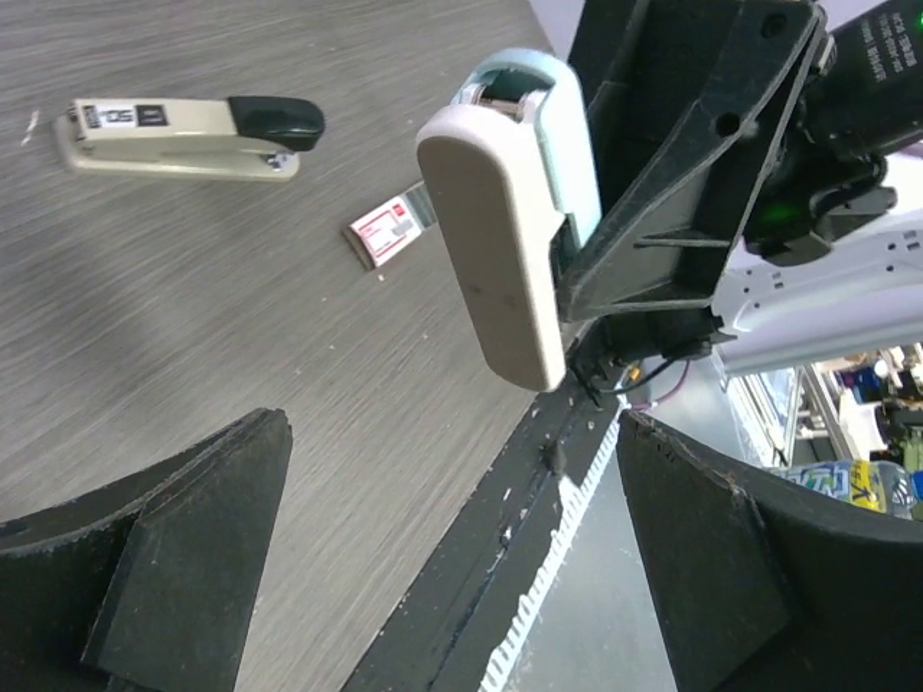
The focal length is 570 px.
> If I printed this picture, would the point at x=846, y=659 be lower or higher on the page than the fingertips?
lower
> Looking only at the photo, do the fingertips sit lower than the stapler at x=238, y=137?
yes
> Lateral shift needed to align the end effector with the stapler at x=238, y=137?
left 5.2in
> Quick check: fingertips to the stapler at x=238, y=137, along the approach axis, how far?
roughly 9.5in
